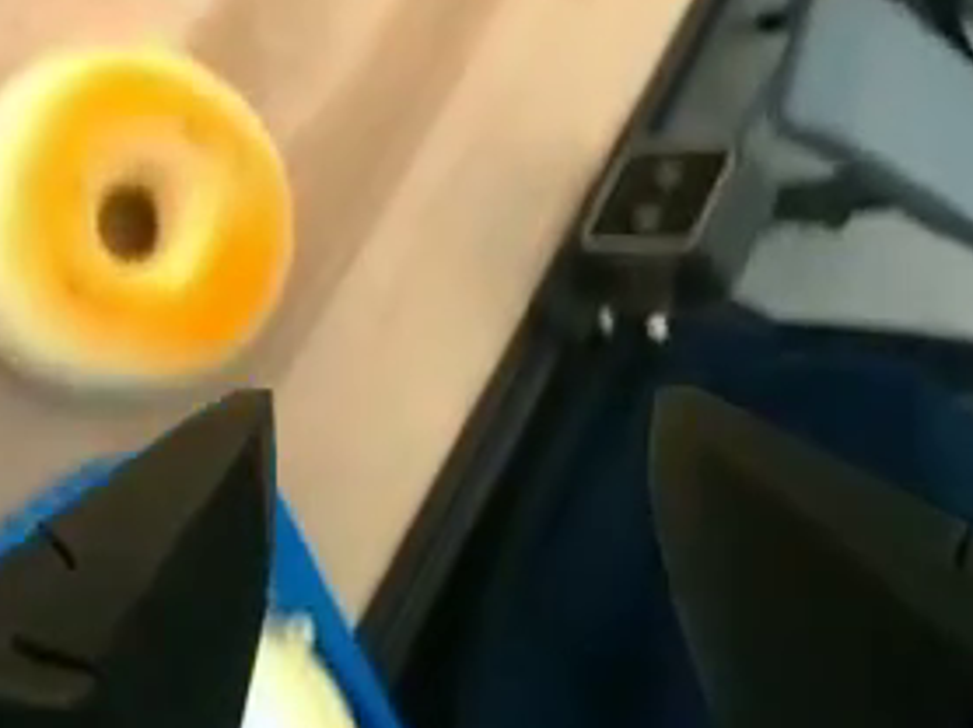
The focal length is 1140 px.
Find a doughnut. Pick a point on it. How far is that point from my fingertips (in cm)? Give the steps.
Where the fingertips would meet: pixel (475, 429), depth: about 11.0 cm
Doughnut: pixel (117, 204), depth: about 25.9 cm
Forward = object depth - fingertip depth = 25.9 - 11.0 = 14.9 cm
Right of the fingertips: about -6.8 cm
Down from the fingertips: about -2.5 cm
Straight-line distance = sqrt(forward^2 + right^2 + down^2) = sqrt(14.9^2 + (-6.8)^2 + (-2.5)^2) = 16.6 cm
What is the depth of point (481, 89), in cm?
35.5
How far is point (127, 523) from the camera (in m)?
0.075
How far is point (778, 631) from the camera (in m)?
0.082
